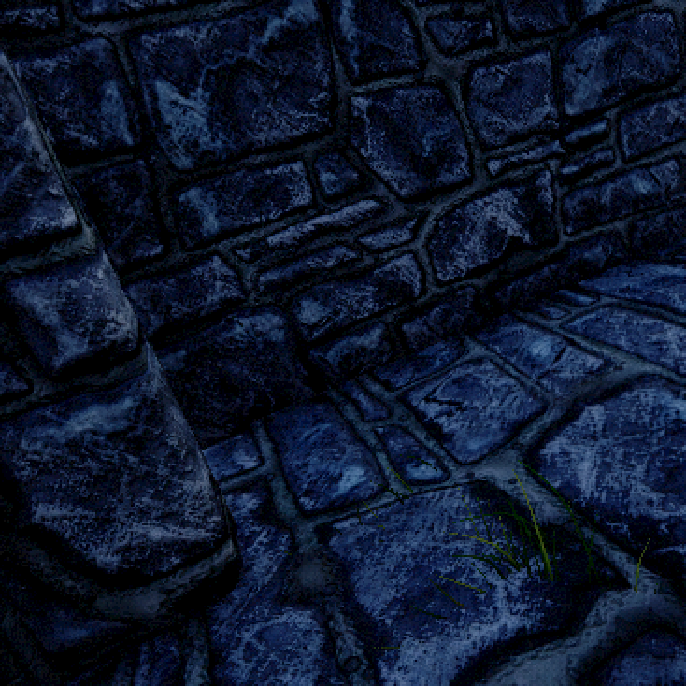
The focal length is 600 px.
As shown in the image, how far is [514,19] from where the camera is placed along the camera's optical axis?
3.90 metres

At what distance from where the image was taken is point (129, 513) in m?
2.45

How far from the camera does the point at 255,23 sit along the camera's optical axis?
355cm

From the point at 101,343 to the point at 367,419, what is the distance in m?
1.81

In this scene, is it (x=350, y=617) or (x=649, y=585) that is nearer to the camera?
(x=649, y=585)

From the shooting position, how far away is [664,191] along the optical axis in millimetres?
4581

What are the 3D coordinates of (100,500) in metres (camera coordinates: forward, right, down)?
(2.41, -0.89, 0.58)

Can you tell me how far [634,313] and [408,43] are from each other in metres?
2.32

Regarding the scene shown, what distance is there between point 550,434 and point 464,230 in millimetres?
1841

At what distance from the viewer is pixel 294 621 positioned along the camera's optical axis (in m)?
2.41

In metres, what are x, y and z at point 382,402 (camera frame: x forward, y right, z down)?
(3.84, 0.27, 0.38)

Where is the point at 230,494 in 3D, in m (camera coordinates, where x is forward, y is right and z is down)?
(3.44, -0.59, 0.83)

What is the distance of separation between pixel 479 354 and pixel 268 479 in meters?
1.60

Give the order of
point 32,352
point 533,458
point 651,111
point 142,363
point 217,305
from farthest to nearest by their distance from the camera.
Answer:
point 651,111
point 217,305
point 533,458
point 142,363
point 32,352

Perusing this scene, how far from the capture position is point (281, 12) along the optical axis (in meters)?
3.56

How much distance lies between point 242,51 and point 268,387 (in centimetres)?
211

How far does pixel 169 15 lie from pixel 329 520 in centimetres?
287

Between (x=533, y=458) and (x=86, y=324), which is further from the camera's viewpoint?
(x=533, y=458)

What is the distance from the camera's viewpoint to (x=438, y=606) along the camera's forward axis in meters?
2.21

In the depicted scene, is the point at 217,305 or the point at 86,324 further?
the point at 217,305

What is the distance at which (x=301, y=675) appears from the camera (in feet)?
7.11

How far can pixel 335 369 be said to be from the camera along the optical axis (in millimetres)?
4265

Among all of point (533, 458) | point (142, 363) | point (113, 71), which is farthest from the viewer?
point (113, 71)
